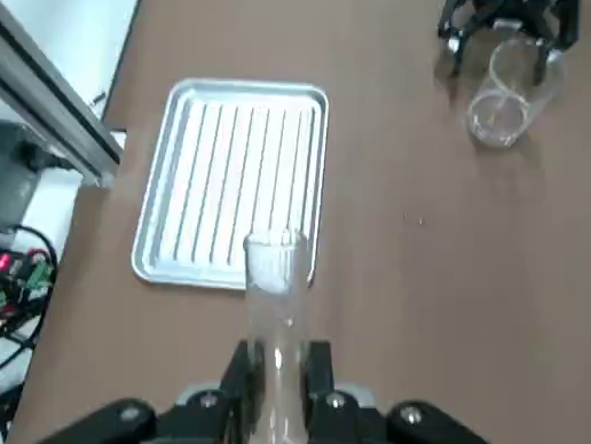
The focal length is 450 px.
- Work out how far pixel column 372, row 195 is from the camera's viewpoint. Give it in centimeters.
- About 50.9 cm
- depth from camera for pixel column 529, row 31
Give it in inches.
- About 20.8 in
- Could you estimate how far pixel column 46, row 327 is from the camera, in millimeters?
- About 476 mm
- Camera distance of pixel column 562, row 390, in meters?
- About 0.428 m
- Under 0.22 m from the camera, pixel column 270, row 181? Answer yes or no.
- No
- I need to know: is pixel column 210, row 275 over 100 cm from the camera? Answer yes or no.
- No
